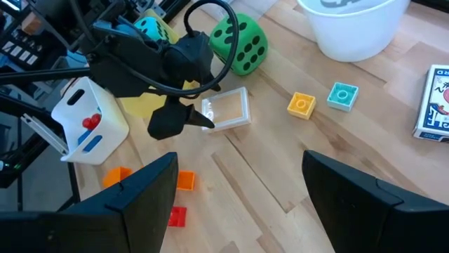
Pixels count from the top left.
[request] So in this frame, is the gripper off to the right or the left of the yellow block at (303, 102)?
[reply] Left.
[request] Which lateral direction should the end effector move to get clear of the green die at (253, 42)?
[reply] Left.
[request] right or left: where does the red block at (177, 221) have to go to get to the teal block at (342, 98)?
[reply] Right.
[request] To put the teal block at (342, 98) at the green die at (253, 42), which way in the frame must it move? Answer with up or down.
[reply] Up.
